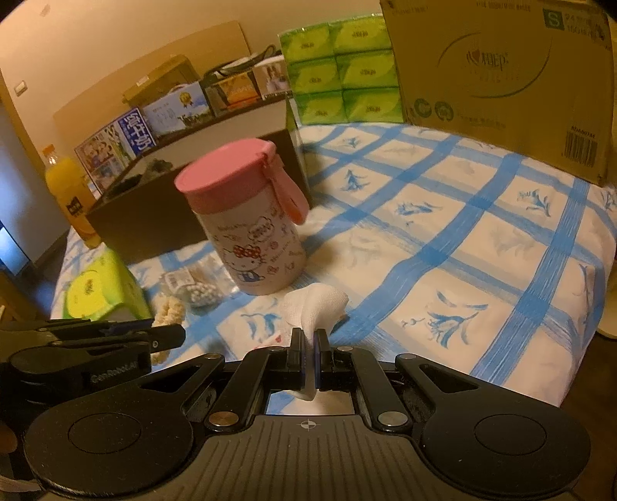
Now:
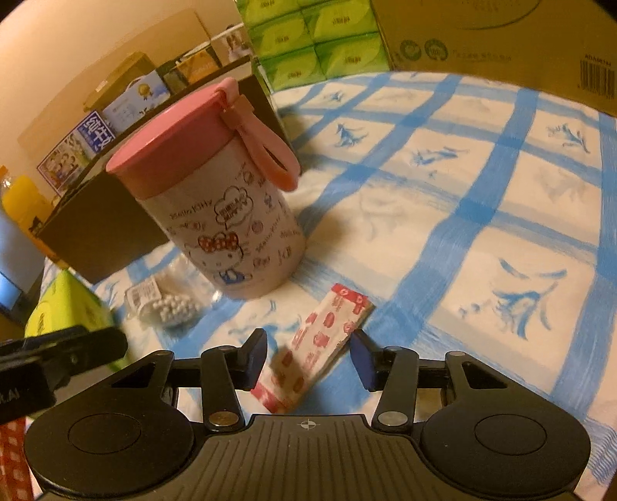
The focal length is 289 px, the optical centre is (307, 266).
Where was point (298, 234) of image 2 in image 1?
[301, 254]
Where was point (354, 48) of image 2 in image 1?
[376, 99]
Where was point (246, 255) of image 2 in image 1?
[263, 263]
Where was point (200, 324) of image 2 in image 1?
[219, 307]
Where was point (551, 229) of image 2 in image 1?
[489, 275]
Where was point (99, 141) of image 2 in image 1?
[136, 136]
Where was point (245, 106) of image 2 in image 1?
[278, 164]
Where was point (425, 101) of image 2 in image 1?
[423, 158]
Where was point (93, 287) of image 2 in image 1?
[128, 267]
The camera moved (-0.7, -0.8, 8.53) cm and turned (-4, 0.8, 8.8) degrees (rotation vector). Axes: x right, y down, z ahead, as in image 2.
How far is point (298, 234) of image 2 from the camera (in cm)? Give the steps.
In image 1: (301, 254)
Lens distortion: small
Without the rotation = (301, 254) rotated by (4, -0.8, -8.8) degrees = (294, 235)
Shift in x = 294 - 298 = -4 px, too small to triangulate
Estimated depth ≈ 21.8 cm
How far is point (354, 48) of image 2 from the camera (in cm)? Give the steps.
In image 1: (376, 99)
Lens distortion: too large to triangulate
Estimated depth ≈ 40.7 cm
